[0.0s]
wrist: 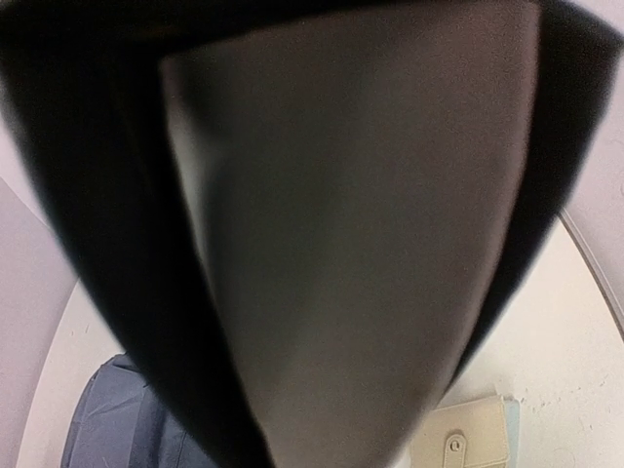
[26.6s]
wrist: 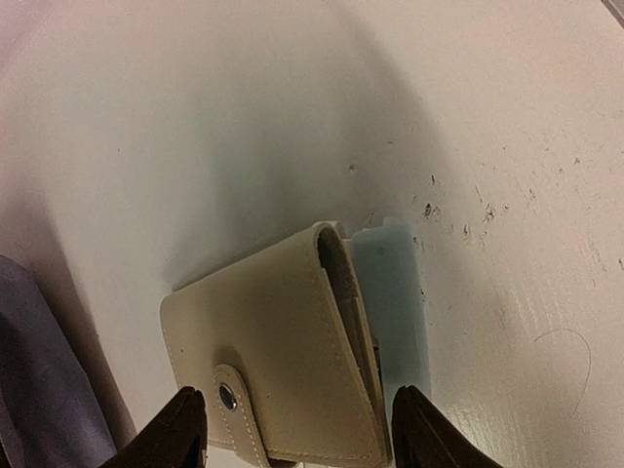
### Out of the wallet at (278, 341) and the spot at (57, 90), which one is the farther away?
spot at (57, 90)

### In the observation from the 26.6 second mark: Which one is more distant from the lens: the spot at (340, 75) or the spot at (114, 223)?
spot at (114, 223)

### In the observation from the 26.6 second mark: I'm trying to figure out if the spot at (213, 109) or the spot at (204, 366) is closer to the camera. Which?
spot at (204, 366)

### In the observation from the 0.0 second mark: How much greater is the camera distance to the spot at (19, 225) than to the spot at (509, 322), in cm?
30.9

